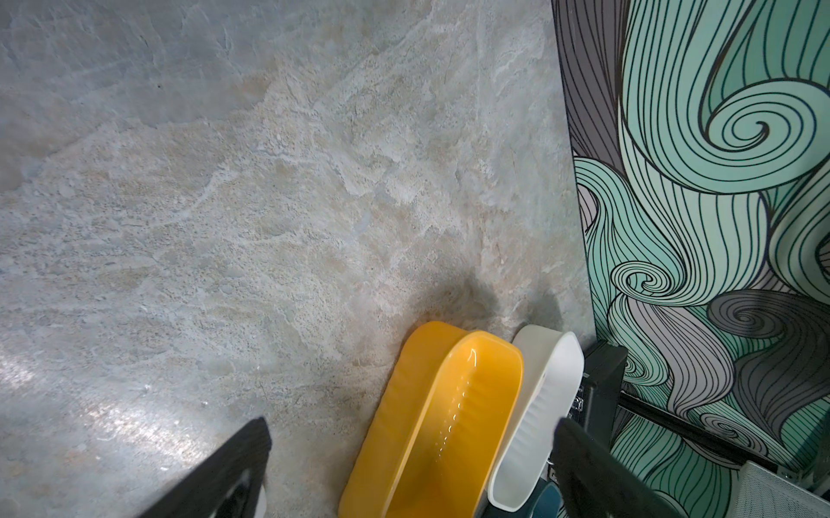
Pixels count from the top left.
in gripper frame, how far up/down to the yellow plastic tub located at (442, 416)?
down: 9.6 inches

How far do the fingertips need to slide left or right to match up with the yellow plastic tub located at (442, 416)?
right: 1.7 inches

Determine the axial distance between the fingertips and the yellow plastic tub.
7.4 inches

